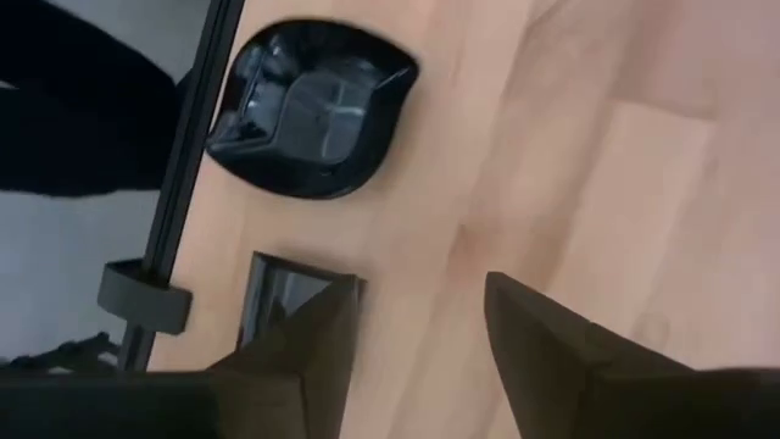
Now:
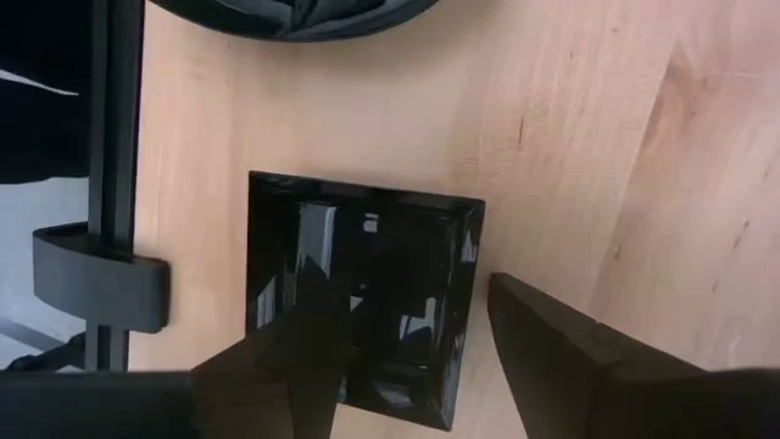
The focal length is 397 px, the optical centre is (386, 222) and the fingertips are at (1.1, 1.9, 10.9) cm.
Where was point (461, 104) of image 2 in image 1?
[367, 227]
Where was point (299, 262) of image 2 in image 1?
[272, 300]
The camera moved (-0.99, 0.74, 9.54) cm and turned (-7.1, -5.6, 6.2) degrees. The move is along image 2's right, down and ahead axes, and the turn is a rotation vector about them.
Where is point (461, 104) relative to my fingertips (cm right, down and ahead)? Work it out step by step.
In image 1: (367, 227)
Lens distortion: small
Without the rotation = (367, 227) rotated by (7.1, 5.6, -6.2) degrees = (404, 178)
Parallax in y = 178 - 104 = 74 px
Pixels from centre = 178 - 222 = -44 px
Depth = (focal length * move down - pixels from centre * move ahead) / parallax = (397 * 0.74 - (-44) * 9.54) / 74 = (293.78 - (-419.76)) / 74 = 713.54 / 74 = 9.6 cm
Right of the camera = (x - centre x) * depth / focal length = (461 - 386) * 9.6 / 397 = 1.8 cm
Down from the camera = (y - centre y) * depth / focal length = (104 - 222) * 9.6 / 397 = -2.9 cm
Offset = (right, down, depth) - fingertips = (1.8, -2.9, 9.6) - (1.1, 1.9, 10.9) = (0.7, -4.8, -1.3) cm
If I closed now, would that point be between the fingertips? no
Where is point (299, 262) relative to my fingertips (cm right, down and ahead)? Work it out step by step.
In image 1: (272, 300)
Lens distortion: small
Without the rotation = (272, 300) rotated by (7.1, 5.6, -6.2) degrees = (321, 258)
Parallax in x = 321 - 299 = 22 px
Pixels from centre = 321 - 386 = -65 px
Depth = (focal length * move right - pixels from centre * move ahead) / parallax = (397 * (-0.99) - (-65) * 9.54) / 22 = (-393.03 - (-620.1)) / 22 = 227.07 / 22 = 10.3 cm
Right of the camera = (x - centre x) * depth / focal length = (299 - 386) * 10.3 / 397 = -2.3 cm
Down from the camera = (y - centre y) * depth / focal length = (262 - 222) * 10.3 / 397 = 1.0 cm
Offset = (right, down, depth) - fingertips = (-2.3, 1.0, 10.3) - (1.1, 1.9, 10.9) = (-3.4, -0.9, -0.6) cm
If I closed now, would that point be between the fingertips? maybe
